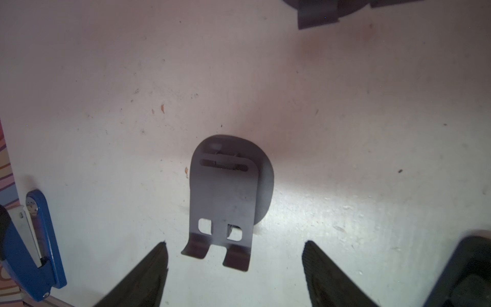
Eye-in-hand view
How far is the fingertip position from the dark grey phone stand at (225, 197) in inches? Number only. 2.2
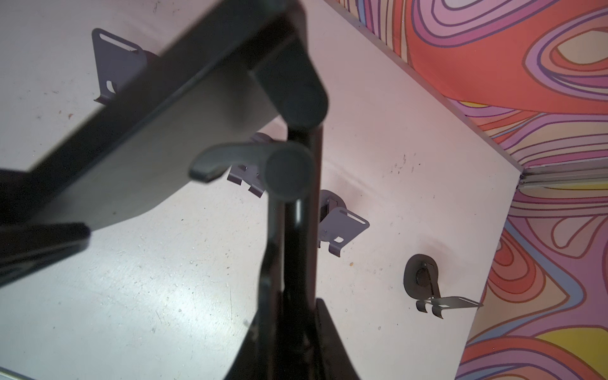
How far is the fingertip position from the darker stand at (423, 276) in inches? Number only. 16.9
